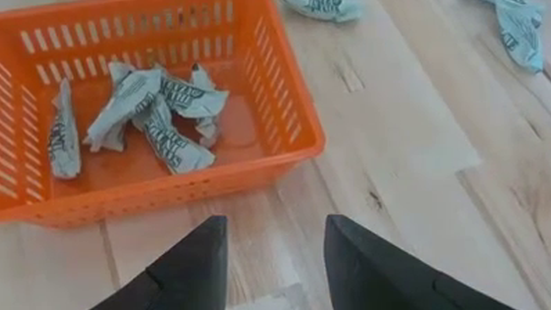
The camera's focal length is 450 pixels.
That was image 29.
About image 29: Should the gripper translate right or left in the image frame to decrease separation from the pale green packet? Right.
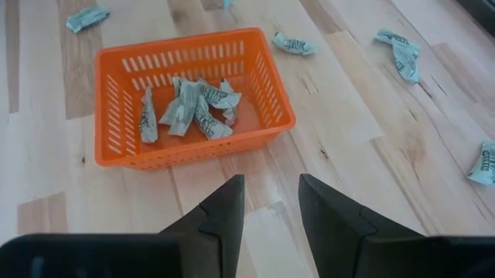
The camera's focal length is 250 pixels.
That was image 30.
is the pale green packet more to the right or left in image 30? Right.
